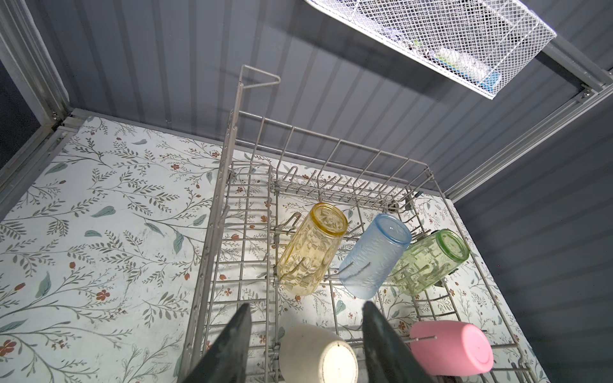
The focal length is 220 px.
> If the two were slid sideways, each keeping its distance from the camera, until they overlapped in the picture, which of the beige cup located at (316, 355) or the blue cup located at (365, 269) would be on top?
the beige cup
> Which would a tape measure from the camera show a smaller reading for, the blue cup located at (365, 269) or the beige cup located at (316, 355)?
the beige cup
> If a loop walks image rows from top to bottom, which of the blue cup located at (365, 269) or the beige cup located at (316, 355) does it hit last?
the beige cup
